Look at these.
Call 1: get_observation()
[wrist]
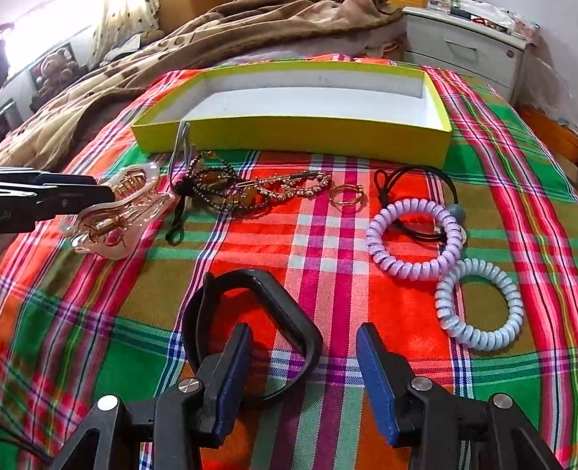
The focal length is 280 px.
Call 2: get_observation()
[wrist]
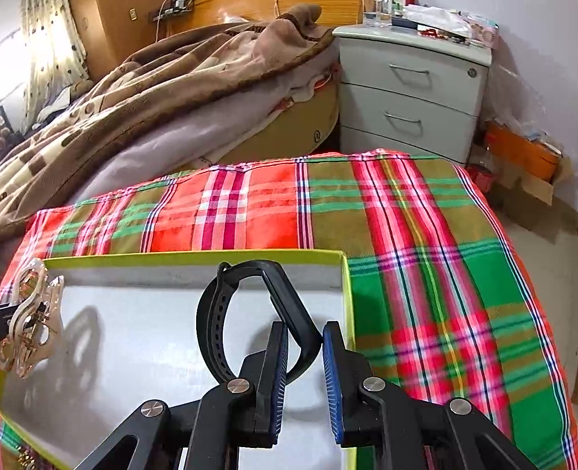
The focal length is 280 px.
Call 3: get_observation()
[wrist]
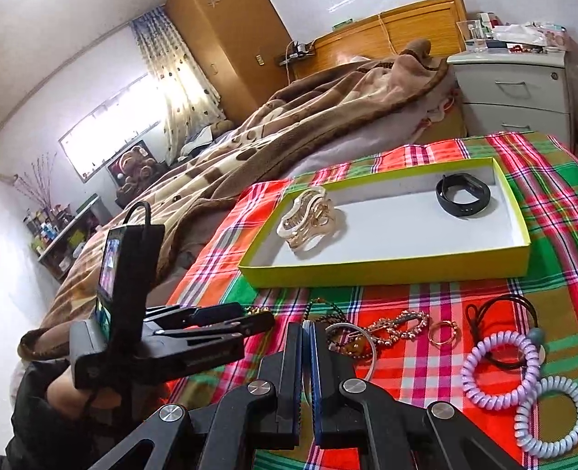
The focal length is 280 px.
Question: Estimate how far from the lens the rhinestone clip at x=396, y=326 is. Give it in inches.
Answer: ~7.6 in

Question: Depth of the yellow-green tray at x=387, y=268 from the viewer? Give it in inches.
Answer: ~8.3 in

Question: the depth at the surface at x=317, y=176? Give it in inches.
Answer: ~18.7 in

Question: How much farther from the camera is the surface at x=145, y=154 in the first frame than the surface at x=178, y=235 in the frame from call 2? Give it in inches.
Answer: 1.4 in

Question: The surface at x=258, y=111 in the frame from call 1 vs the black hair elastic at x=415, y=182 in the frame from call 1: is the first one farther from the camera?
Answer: Yes

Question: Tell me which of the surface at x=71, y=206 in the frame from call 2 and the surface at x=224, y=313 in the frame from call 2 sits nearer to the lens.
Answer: The surface at x=224, y=313 in the frame from call 2

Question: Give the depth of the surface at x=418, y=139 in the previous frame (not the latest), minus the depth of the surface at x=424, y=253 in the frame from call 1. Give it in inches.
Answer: 20.8 in

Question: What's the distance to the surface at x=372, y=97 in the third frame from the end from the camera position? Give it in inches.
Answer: ~10.6 in

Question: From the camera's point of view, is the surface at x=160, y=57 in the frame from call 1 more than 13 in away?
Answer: Yes

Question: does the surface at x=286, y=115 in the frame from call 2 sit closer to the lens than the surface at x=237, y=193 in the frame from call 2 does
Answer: No

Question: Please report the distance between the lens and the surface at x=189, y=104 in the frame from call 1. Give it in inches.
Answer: ~12.1 in

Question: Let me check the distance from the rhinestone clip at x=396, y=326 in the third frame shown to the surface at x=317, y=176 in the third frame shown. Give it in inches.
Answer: ~13.0 in

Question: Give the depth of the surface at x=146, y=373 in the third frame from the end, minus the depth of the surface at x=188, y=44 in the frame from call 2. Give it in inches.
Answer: -35.3 in

